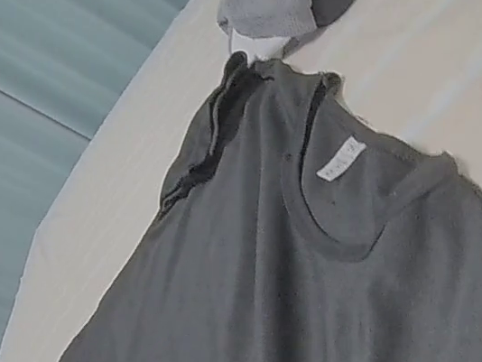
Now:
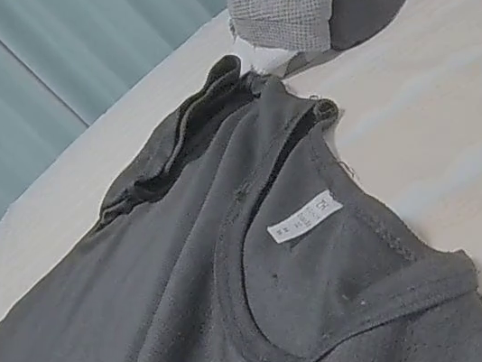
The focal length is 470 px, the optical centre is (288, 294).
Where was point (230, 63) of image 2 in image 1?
[239, 58]
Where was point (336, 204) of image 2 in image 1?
[361, 145]
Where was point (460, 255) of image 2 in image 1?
[444, 154]
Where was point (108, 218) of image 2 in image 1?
[168, 205]
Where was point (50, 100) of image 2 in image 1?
[45, 124]
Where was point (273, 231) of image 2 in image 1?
[322, 174]
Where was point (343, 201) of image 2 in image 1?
[365, 141]
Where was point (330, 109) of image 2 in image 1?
[335, 79]
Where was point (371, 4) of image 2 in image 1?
out of view
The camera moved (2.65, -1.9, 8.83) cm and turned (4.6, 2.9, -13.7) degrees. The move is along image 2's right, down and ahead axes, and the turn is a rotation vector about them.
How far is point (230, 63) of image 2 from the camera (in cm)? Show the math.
Match in image 1: (239, 58)
Lens distortion: too large to triangulate
Depth by eye ≈ 33.0 cm
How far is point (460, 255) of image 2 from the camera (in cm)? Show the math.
Match in image 1: (444, 154)
Lens distortion: too large to triangulate
Depth by eye ≈ 12.7 cm
